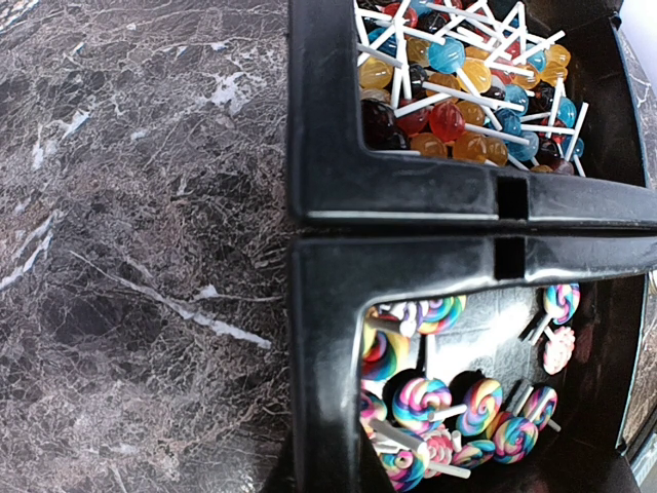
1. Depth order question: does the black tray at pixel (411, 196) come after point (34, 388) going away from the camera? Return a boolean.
false
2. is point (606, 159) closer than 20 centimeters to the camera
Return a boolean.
true
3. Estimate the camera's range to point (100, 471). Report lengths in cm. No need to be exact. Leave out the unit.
14
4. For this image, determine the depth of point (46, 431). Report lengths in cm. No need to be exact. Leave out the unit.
13
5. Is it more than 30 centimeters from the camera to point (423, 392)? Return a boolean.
false
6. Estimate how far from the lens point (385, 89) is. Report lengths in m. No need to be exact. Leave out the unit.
0.12
